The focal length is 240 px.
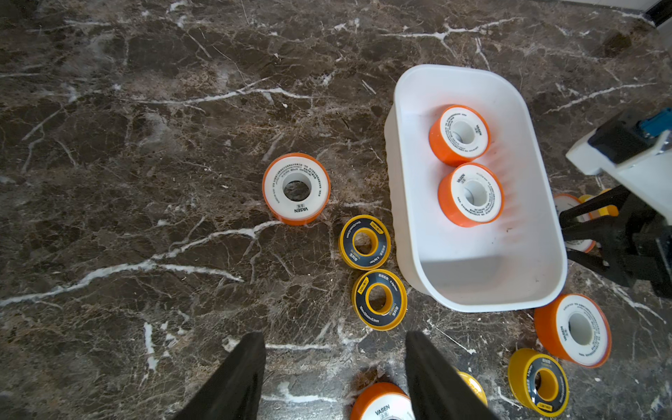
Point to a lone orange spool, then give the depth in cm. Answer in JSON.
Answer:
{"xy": [296, 188], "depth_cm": 27.3}

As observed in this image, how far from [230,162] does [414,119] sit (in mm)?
242

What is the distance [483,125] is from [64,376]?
1.634 feet

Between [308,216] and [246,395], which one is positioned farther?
[308,216]

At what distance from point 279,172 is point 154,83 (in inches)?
7.29

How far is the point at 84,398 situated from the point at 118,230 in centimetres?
13.6

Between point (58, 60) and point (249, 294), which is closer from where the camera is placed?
point (249, 294)

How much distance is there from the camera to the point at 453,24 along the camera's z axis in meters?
0.383

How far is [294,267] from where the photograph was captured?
0.828ft

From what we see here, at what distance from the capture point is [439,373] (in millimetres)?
70

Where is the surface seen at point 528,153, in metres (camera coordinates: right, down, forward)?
(0.223, -0.060, 0.268)

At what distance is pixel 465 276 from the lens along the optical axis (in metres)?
0.276

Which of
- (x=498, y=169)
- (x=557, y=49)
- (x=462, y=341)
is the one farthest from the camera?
(x=557, y=49)

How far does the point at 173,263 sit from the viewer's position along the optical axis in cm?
23.5

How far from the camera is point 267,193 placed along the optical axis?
9.56 inches

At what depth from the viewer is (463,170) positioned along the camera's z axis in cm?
28.3

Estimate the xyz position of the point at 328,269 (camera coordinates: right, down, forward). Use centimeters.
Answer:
(-0.6, 6.1, 25.7)

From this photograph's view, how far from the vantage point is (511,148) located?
0.938ft
